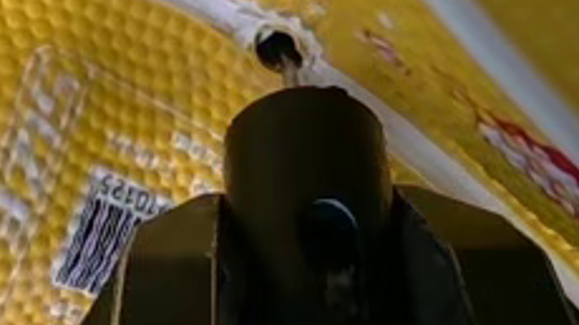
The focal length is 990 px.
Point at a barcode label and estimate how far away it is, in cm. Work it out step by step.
Location: (119, 205)
Endpoints: (86, 294), (133, 183)
Span in the image = √((133 - 86)² + (294 - 183)²) = 121 px
True span ≈ 1.3 cm
Depth = focal length · true span / span in the image = 990 · 1.3 / 121 = 10.6 cm
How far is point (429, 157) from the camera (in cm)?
10.8
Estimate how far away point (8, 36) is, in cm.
10.7
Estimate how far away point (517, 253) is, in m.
0.080
